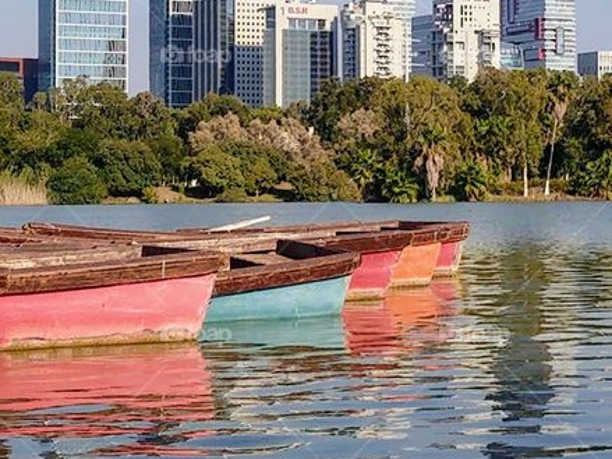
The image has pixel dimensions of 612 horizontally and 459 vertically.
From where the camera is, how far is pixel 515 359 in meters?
19.6

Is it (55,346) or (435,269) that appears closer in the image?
(55,346)

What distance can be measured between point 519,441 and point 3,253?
39.3ft

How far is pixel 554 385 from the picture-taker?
1699 cm

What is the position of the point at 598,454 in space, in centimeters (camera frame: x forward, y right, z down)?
(1272, 250, 193)

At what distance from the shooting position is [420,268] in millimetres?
33003

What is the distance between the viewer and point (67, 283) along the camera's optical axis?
20.1 meters

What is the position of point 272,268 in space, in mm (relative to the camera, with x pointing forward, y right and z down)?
(23572, -516, 608)

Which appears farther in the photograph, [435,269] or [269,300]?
[435,269]

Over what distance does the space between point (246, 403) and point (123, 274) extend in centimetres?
483

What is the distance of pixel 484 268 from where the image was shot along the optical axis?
130 feet

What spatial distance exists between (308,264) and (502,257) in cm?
2140

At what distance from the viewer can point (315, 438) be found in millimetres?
13870

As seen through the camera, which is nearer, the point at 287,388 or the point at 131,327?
the point at 287,388

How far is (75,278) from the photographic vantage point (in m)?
20.2

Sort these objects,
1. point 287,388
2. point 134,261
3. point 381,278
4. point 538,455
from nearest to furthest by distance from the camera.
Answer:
point 538,455 < point 287,388 < point 134,261 < point 381,278

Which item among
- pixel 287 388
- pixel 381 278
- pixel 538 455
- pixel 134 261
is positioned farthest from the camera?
pixel 381 278

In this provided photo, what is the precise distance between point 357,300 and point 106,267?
32.8ft

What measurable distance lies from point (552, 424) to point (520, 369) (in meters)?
4.31

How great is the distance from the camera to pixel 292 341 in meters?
22.4

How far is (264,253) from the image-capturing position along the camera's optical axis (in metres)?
29.4

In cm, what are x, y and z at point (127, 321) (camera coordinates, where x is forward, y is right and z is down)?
(2085, -243, 125)

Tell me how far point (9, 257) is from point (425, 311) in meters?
8.08
